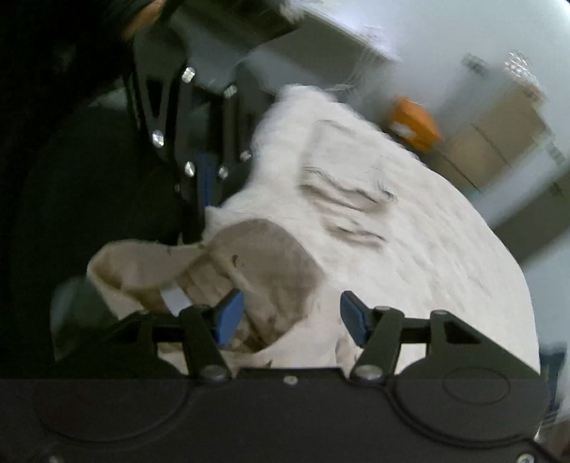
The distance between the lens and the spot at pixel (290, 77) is 50.6 inches.
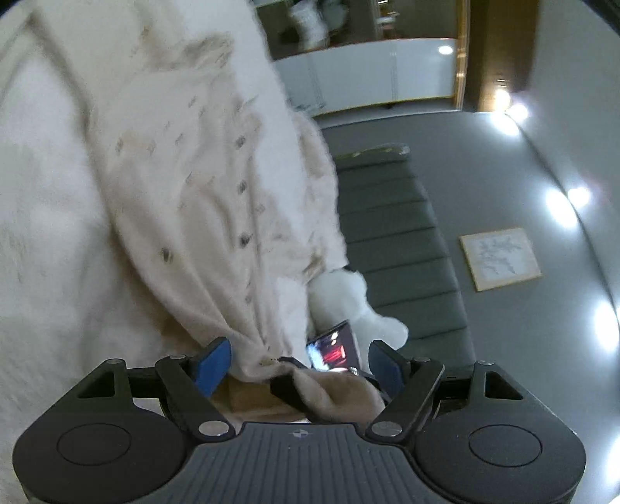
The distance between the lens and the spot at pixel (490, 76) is 61.8 inches.
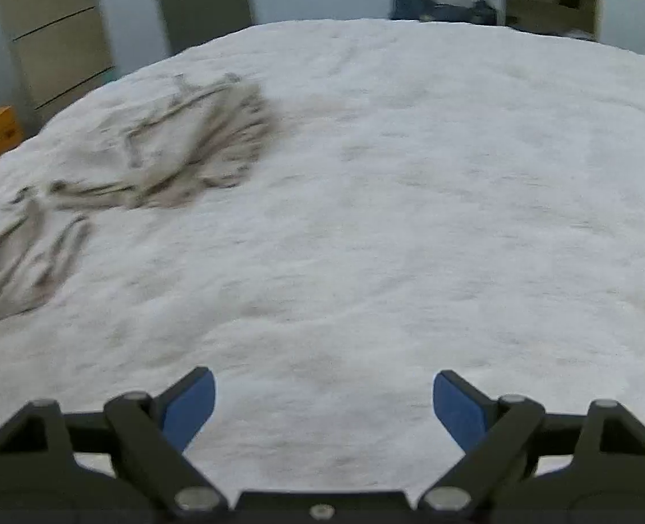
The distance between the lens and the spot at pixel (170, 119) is 18.6 inches.
